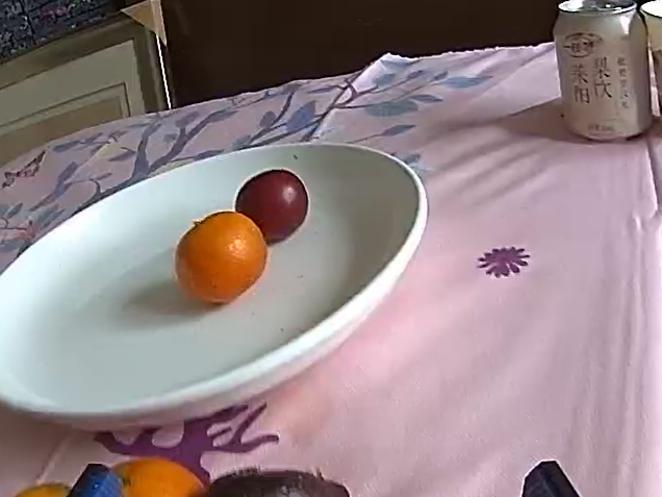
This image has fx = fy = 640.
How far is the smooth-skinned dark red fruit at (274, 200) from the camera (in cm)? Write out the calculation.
True span ≈ 3.8 cm
Opposite edges: (252, 177), (299, 226)
Apparent span = √((299 - 252)² + (226 - 177)²) = 68 px
Distance = focal length × true span / apparent span = 640 × 3.8 / 68 = 35.8 cm
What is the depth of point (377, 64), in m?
0.616
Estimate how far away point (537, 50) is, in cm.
55.9
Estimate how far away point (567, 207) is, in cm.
33.3
